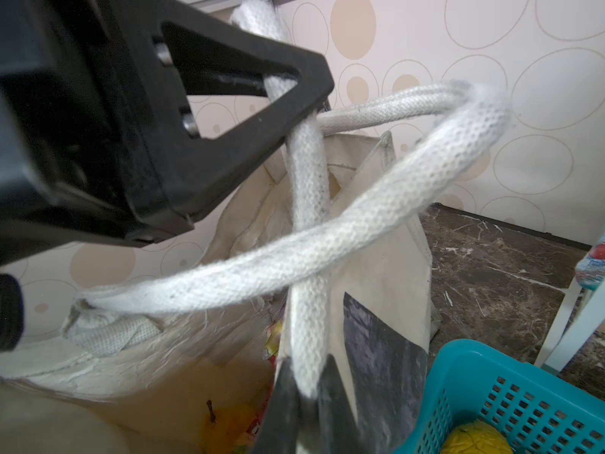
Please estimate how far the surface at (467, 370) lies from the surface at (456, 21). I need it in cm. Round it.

Somewhere around 46 centimeters.

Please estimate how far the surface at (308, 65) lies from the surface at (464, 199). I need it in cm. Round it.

Somewhere around 55 centimeters.

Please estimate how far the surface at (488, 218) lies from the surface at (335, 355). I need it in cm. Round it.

Somewhere around 50 centimeters.

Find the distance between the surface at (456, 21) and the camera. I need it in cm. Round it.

It's roughly 38 centimeters from the lens.

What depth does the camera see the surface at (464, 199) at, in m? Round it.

Roughly 0.53 meters.

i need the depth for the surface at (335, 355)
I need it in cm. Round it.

About 15 centimeters.

